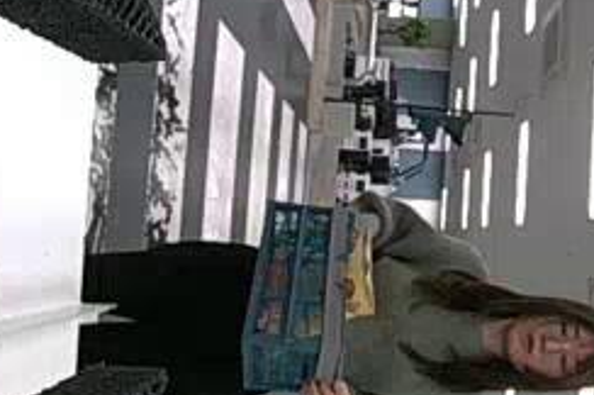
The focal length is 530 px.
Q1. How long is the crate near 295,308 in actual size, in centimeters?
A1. 33.1 cm, roughly.

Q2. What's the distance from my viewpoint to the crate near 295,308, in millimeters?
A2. Estimated at 893 mm.

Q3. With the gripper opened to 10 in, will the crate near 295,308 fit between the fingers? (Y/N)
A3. Y.

